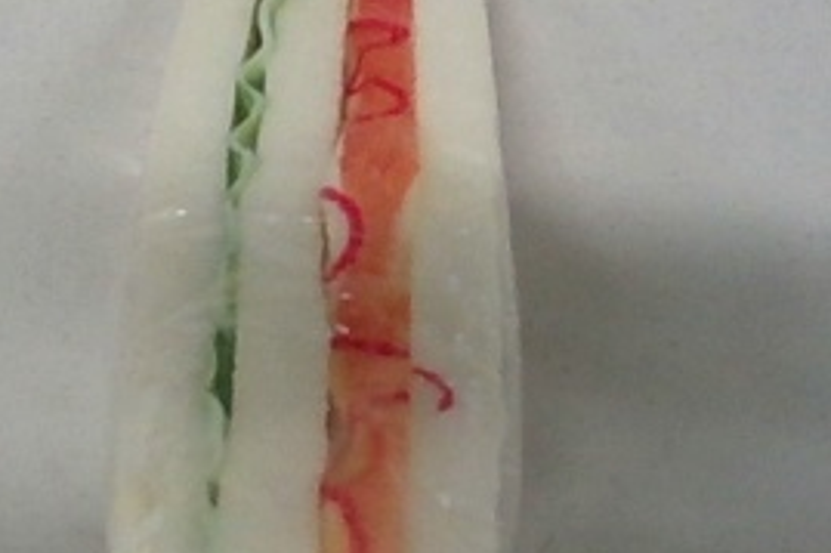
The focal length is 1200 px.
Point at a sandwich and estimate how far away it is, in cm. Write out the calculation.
Location: (313, 396)
Edge pixels: (109, 464), (520, 464)
Size in the image = 520 - 109 = 411 px
Real size ≈ 5.1 cm
Depth = focal length · real size / size in the image = 1200 · 5.1 / 411 = 14.9 cm
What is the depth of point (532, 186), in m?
0.213
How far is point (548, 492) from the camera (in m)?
0.227
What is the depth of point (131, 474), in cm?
14.5
